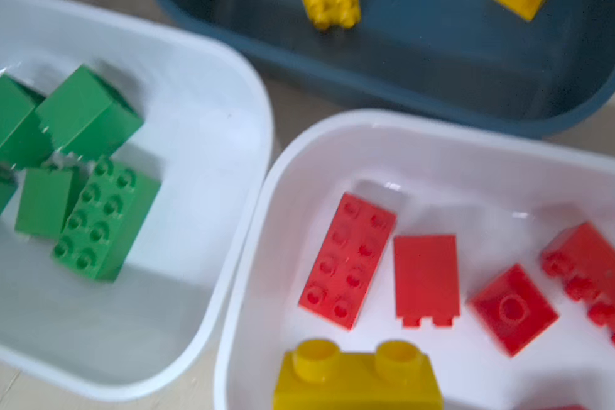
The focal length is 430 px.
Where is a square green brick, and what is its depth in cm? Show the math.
Pixel: (90, 120)
Edge pixels: (55, 148), (116, 90)
Apparent size = √((116 - 55)² + (148 - 90)²) = 84 px
Real size ≈ 4.7 cm
Distance from the camera = focal length × real size / apparent size = 430 × 4.7 / 84 = 24.1 cm
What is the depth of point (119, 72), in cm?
27.1
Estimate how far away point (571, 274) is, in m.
0.216
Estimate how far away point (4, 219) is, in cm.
28.0
